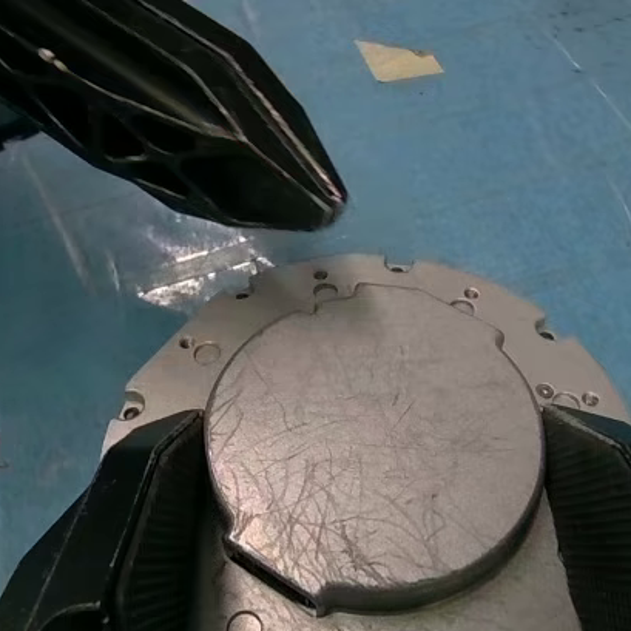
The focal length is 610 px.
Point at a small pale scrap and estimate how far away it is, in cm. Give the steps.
Pixel: (391, 62)
Endpoints: (365, 59), (442, 73)
Apparent size = sqrt((442 - 365)**2 + (73 - 59)**2) = 78 px
Real size ~ 2.8 cm
Distance = focal length * real size / apparent size = 610 * 2.8 / 78 = 21.9 cm
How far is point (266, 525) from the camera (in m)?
0.087
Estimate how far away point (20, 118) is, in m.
0.120
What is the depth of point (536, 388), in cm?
10.6
